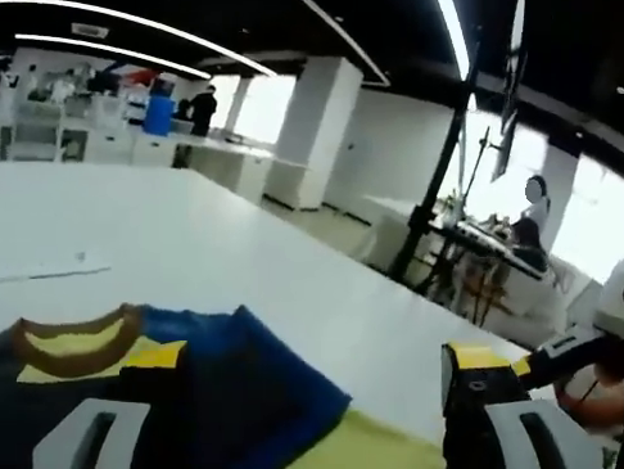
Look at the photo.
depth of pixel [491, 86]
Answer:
286.5 cm or so.
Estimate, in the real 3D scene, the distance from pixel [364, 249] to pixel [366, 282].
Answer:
Best guess: 198.8 cm.
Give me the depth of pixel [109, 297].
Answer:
Around 22.4 cm.
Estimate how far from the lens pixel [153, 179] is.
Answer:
Close to 66.8 cm.
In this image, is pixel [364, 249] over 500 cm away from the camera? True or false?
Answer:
False.
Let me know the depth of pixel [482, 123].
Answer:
About 346.0 cm.
